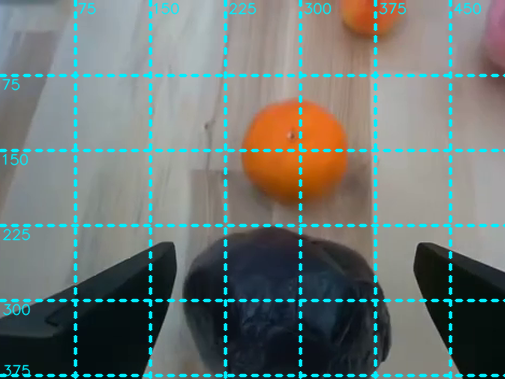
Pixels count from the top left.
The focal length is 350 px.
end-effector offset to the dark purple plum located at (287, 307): Left 0.01 meters, down 0.00 meters, back 0.02 meters.
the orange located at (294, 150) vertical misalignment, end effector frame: Up 0.03 meters.
